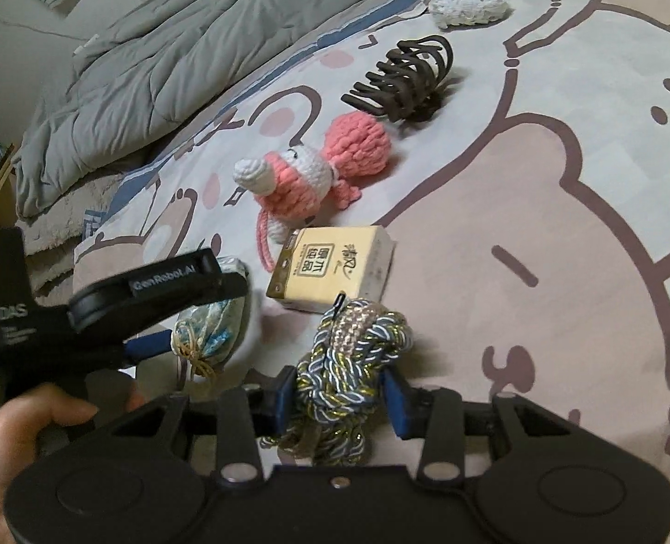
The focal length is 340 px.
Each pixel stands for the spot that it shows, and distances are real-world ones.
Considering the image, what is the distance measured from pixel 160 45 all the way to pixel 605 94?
762 mm

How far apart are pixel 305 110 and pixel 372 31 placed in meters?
0.14

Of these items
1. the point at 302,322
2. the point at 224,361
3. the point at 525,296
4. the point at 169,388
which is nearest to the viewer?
the point at 525,296

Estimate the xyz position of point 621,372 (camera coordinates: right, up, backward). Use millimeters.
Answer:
(137, -46, -119)

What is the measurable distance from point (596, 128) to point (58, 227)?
33.24 inches

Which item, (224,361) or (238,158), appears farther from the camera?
(238,158)

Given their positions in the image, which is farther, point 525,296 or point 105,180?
point 105,180

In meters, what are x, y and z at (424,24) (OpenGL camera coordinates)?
(0.097, 0.277, -0.303)

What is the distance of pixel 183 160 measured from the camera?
427 millimetres

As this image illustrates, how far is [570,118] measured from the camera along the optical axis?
181 millimetres

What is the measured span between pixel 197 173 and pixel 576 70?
420mm

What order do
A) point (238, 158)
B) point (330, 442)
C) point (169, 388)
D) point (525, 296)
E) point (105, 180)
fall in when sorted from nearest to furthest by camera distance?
point (330, 442), point (525, 296), point (169, 388), point (238, 158), point (105, 180)

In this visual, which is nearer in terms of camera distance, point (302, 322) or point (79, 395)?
point (79, 395)

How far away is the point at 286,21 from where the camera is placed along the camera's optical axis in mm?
475

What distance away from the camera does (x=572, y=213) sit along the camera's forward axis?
0.16 m

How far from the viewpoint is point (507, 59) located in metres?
0.23

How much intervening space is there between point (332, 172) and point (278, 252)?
0.08 m

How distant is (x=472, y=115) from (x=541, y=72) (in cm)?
7.6

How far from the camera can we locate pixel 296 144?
0.32m

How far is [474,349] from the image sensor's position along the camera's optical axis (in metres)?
0.17

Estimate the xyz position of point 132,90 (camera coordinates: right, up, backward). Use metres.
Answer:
(-0.381, 0.347, -0.506)

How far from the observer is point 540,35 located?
0.22 metres

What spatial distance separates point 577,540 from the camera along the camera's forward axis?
1.16 inches
